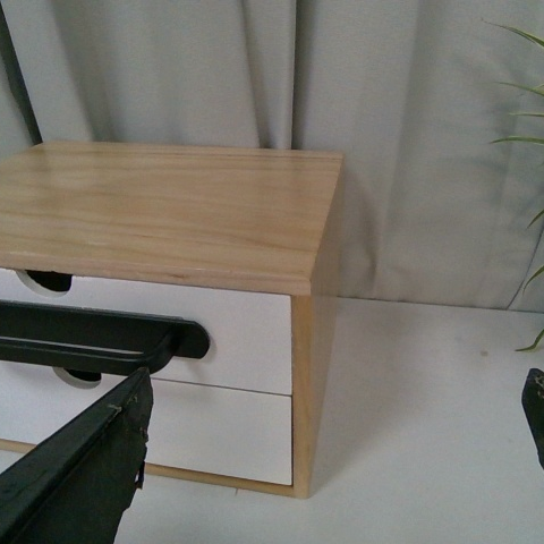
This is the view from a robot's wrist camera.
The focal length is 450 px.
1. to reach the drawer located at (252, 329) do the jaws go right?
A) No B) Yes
A)
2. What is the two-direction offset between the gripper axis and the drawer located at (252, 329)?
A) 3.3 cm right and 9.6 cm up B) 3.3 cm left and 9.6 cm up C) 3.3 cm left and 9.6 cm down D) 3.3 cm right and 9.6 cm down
C)
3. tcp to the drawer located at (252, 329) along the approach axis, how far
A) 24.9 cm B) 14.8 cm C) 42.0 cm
B)
